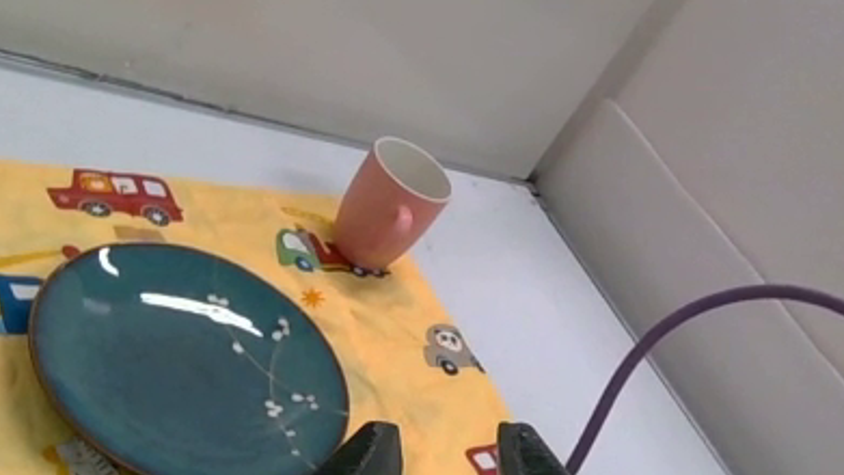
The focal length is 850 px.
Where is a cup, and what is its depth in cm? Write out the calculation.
Position in the image: (396, 197)
Edges: (354, 263), (423, 152)
Apparent span = √((423 - 354)² + (263 - 152)²) = 131 px
Actual span ≈ 11.9 cm
Distance from the camera = focal length · actual span / apparent span = 850 · 11.9 / 131 = 77.2 cm
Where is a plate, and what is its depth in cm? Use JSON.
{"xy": [175, 359], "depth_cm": 56.5}
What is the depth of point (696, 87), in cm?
102.0
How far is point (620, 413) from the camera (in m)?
0.90
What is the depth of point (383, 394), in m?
0.67
